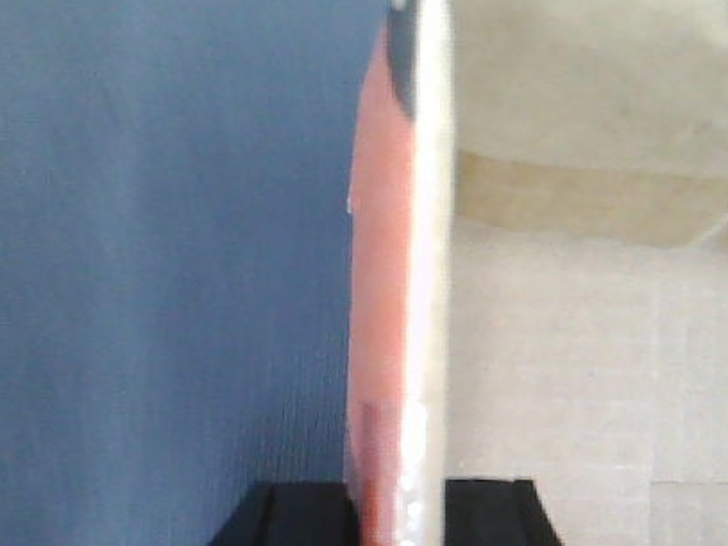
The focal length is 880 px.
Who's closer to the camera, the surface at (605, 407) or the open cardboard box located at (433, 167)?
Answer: the open cardboard box located at (433, 167)
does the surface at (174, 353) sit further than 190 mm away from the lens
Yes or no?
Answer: yes
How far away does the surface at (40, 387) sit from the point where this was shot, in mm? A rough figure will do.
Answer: 328 mm
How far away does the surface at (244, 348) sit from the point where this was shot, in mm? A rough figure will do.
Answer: 333 mm
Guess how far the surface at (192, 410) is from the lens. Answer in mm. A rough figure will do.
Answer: 329 mm
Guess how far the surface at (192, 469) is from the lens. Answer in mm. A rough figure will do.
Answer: 325 mm
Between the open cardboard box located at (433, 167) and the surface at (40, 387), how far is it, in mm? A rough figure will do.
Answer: 270 mm
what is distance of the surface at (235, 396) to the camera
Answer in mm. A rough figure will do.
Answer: 330 mm
